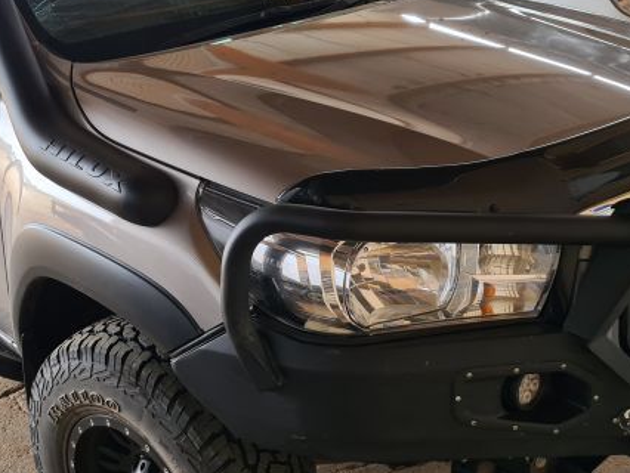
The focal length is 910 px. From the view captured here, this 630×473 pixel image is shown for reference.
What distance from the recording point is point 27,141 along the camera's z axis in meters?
1.81

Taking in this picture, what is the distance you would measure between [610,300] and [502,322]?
18 centimetres

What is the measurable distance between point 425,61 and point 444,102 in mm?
242

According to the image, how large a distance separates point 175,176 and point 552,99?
0.77 m

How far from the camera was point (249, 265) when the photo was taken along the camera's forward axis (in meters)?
1.46

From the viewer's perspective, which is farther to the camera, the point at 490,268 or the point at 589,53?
the point at 589,53

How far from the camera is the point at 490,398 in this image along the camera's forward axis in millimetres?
1553

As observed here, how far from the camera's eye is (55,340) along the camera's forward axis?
2147 mm

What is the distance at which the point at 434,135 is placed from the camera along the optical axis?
1.67 m

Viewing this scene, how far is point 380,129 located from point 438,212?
0.26m

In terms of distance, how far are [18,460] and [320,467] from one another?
0.90 m

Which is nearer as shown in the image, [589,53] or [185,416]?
[185,416]

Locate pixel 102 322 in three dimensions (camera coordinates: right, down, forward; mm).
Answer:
(-445, 180, 1908)

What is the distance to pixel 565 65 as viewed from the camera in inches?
78.7

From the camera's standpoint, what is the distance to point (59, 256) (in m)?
1.86

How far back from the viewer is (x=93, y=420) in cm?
191

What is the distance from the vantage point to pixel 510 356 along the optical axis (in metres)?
1.53

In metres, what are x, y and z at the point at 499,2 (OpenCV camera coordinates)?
(0.53, -0.67, 2.59)

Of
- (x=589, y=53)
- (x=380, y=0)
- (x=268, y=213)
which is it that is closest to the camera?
(x=268, y=213)

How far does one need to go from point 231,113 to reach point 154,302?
1.28 feet

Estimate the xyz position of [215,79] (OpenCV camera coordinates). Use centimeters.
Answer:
(-21, -33, 190)

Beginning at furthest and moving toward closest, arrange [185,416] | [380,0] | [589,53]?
[380,0] > [589,53] > [185,416]

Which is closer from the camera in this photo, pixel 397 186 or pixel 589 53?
pixel 397 186
